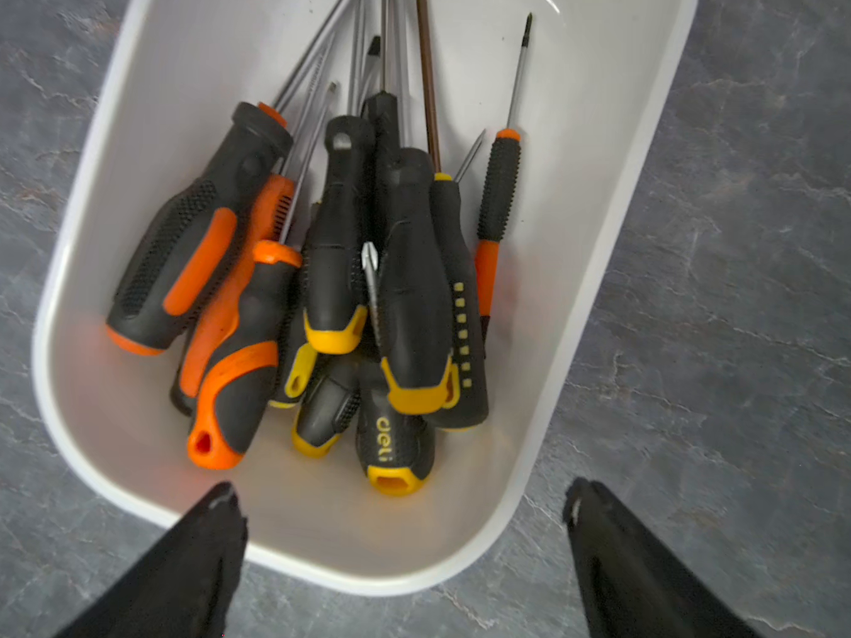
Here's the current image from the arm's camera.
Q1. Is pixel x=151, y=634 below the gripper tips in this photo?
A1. Yes.

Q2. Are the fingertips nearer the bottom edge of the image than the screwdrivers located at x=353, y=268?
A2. Yes.

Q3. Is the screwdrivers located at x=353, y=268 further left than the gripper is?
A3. Yes.

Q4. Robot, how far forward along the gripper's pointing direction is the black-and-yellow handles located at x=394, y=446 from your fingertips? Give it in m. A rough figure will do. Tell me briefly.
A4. Estimated 0.06m.

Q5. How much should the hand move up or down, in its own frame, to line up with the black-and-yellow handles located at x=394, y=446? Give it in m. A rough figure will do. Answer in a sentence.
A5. It's 0.04m down in the gripper's frame.

